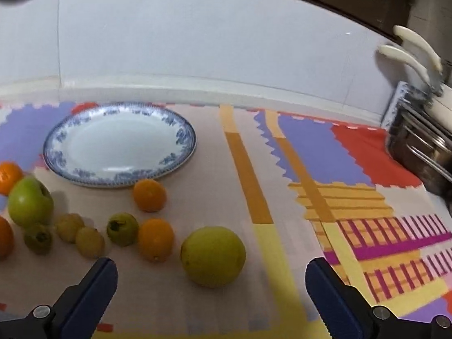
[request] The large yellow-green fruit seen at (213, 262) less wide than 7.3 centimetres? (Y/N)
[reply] Y.
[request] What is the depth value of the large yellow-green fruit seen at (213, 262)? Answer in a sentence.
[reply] The camera sees the large yellow-green fruit seen at (213, 262) at a depth of 172 millimetres.
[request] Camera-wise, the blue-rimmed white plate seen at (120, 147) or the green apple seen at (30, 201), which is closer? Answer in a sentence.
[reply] Out of the blue-rimmed white plate seen at (120, 147) and the green apple seen at (30, 201), closest to the camera is the green apple.
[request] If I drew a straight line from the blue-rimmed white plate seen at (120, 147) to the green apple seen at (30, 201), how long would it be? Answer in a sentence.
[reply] Between the blue-rimmed white plate seen at (120, 147) and the green apple seen at (30, 201), the distance is 161 millimetres.
